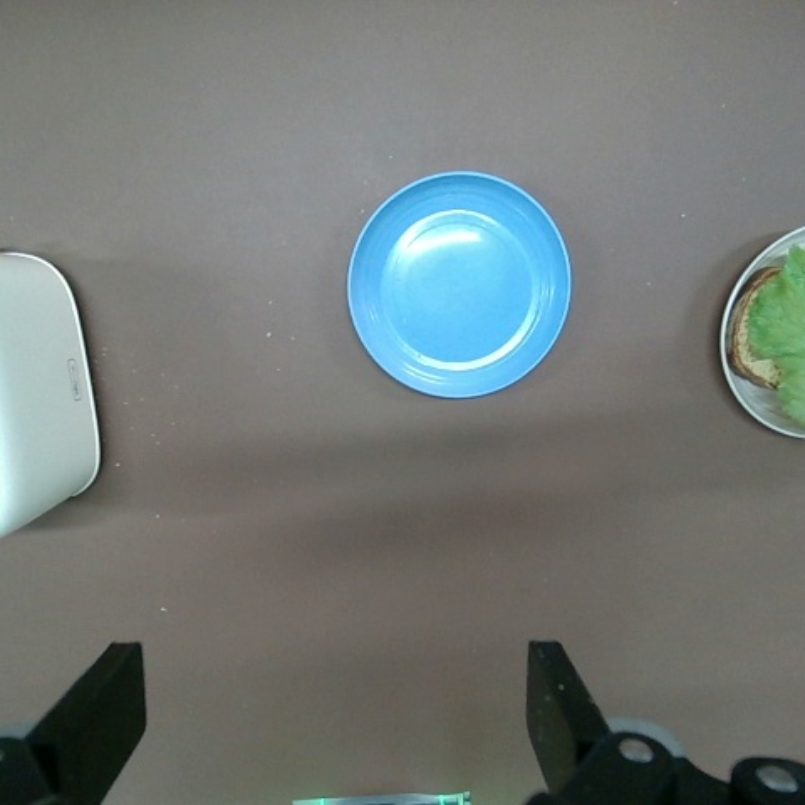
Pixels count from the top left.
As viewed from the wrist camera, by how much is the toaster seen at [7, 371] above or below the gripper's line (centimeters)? up 6.3cm
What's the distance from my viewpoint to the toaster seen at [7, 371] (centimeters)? about 48.1cm
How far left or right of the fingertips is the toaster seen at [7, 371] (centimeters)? left 26.7cm
